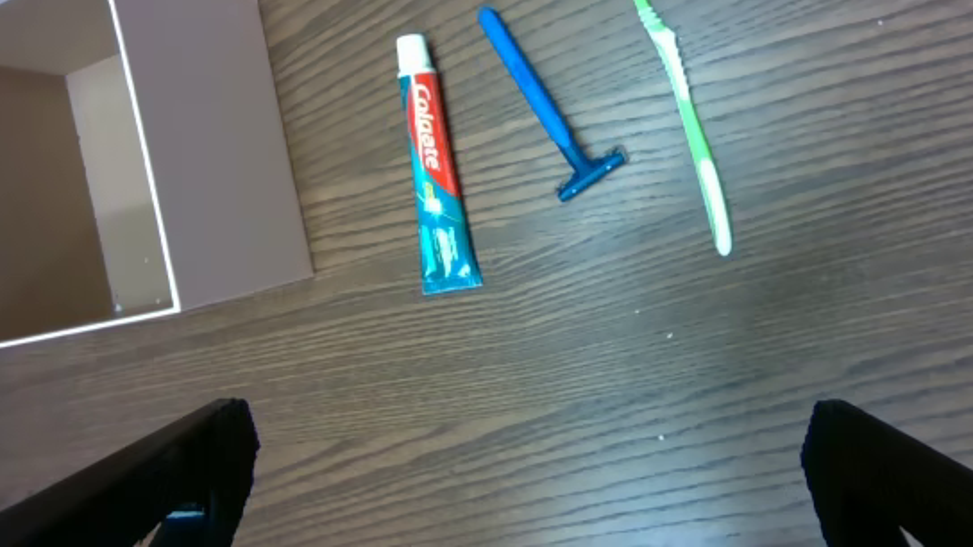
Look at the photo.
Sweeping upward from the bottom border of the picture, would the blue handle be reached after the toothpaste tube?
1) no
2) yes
2
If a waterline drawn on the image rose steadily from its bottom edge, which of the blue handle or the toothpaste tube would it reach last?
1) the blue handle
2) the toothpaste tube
1
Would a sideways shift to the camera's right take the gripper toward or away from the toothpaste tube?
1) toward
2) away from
2
